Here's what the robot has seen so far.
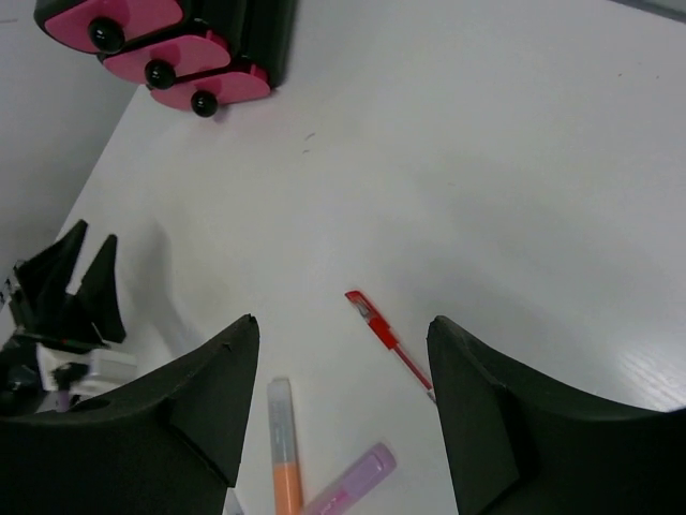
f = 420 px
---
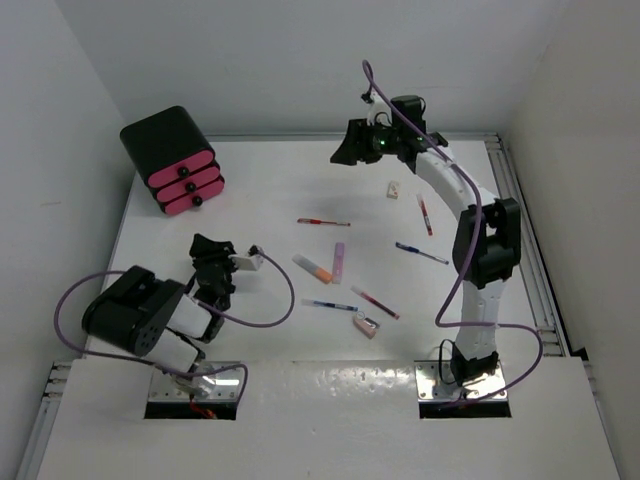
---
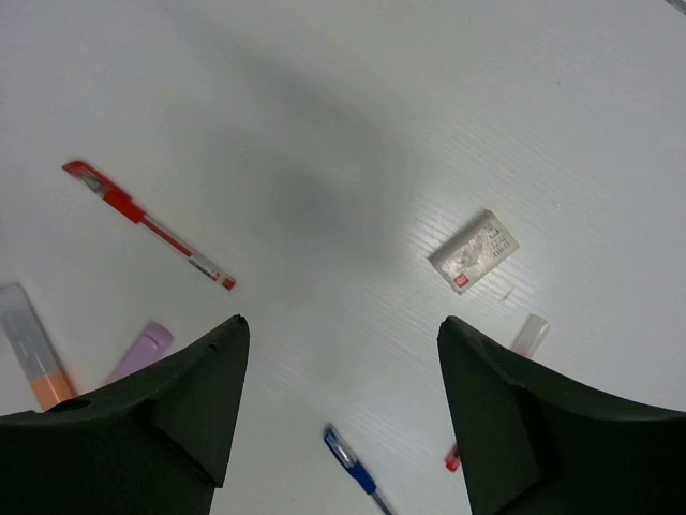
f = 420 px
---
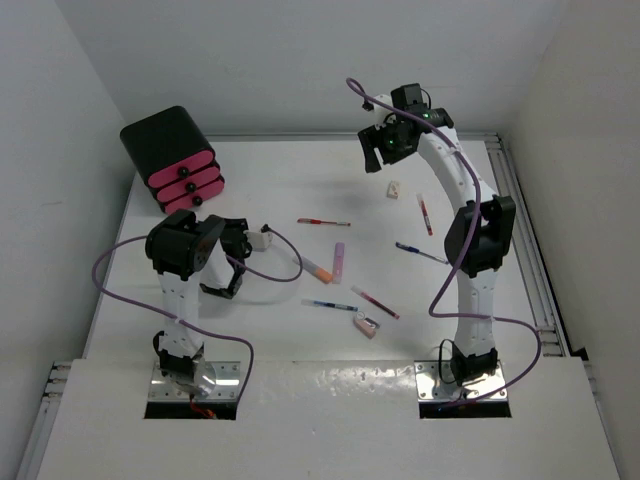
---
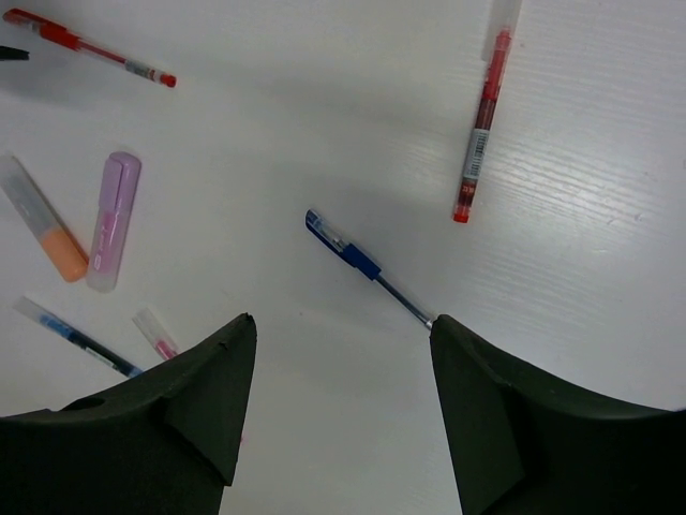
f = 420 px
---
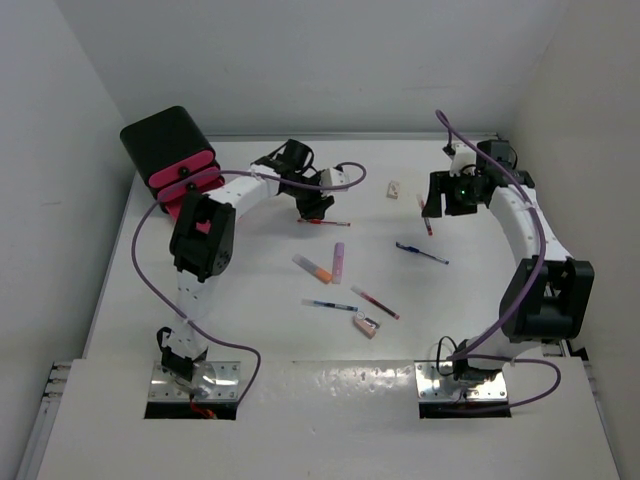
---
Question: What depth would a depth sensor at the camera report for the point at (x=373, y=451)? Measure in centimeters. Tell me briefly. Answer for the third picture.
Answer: Looks like 34.4 cm.

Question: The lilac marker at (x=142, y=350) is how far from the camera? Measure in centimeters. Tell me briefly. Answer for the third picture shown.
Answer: 32.0 cm, roughly.

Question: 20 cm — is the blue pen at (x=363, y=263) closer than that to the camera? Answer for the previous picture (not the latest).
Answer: no

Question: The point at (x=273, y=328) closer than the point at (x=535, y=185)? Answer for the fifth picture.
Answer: no

